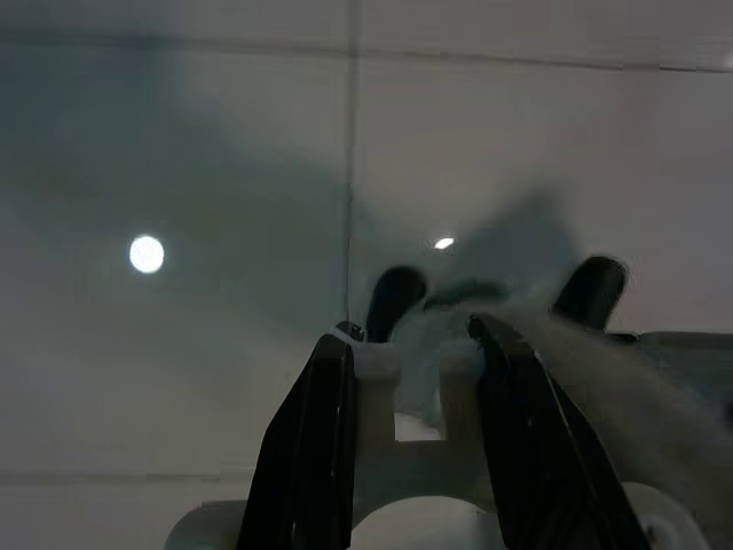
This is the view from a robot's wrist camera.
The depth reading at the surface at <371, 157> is 59.5 centimetres.
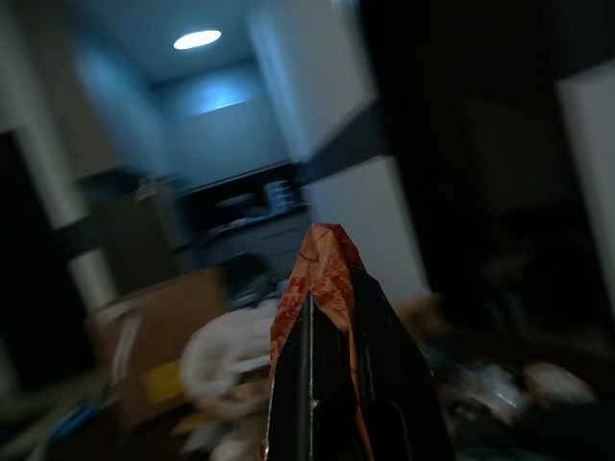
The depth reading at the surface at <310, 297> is 8.7 centimetres.
